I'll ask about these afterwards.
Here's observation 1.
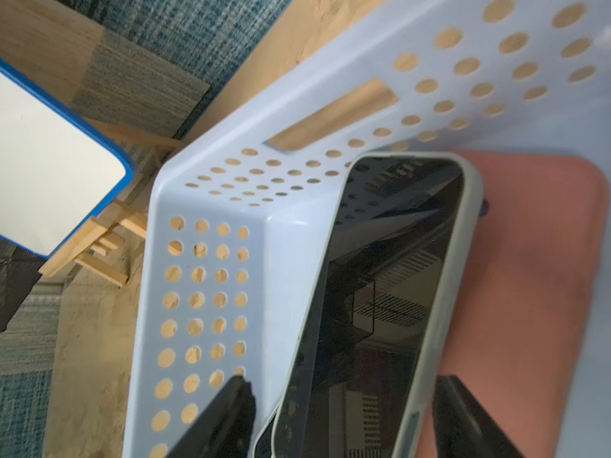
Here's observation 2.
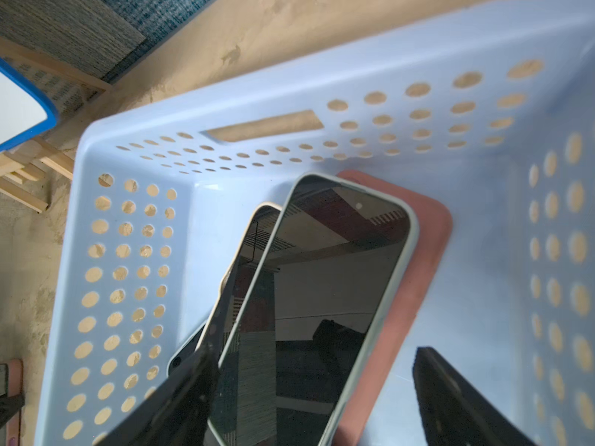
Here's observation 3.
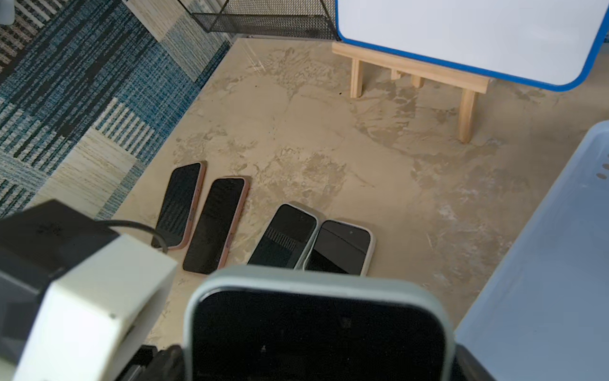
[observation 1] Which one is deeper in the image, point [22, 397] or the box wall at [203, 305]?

Point [22, 397]

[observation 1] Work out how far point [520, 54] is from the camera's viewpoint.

3.9 inches

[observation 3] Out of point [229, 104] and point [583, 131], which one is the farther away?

Point [229, 104]

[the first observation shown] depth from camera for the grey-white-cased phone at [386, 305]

5.6 inches

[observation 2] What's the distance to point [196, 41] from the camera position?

10.9 inches

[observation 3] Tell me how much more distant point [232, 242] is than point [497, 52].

6.9 inches

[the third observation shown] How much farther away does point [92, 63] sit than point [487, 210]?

10.2 inches

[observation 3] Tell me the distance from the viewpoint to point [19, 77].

21.4 inches

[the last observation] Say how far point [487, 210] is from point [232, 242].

13.6 inches

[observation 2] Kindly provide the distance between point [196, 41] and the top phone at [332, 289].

11.4 inches

